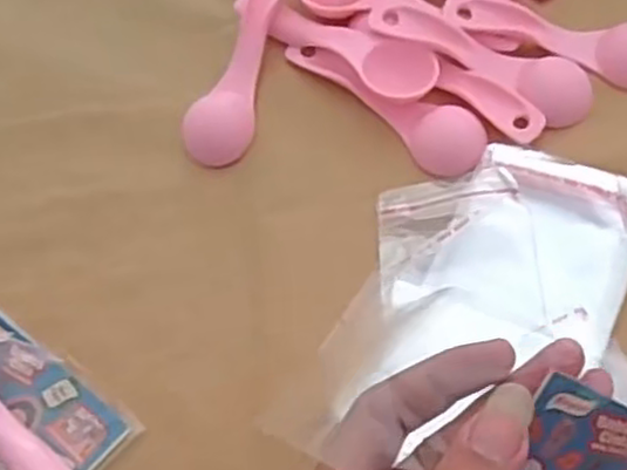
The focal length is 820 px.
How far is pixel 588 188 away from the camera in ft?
1.157

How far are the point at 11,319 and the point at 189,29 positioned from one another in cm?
17.4

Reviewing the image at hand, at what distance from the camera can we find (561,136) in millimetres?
377

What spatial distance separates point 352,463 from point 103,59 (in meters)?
0.287

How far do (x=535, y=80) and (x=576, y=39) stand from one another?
0.032 meters

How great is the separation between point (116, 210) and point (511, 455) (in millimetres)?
248

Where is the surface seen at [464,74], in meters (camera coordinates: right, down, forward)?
(0.074, -0.077, 0.392)

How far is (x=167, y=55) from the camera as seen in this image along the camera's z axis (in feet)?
1.496

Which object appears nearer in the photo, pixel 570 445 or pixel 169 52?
pixel 570 445

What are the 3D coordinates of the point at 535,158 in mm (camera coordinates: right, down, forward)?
(102, -35, 367)

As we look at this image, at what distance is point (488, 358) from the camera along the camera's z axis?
0.257m

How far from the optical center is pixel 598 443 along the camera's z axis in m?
0.249

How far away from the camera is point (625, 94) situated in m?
0.382

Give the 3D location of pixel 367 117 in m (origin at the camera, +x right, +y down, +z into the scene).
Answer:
(0.028, -0.056, 0.402)

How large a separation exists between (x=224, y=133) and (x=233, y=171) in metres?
0.019

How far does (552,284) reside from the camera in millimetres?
344

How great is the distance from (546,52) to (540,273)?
0.116 meters

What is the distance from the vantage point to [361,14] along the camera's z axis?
1.340ft

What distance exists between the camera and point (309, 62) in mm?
418
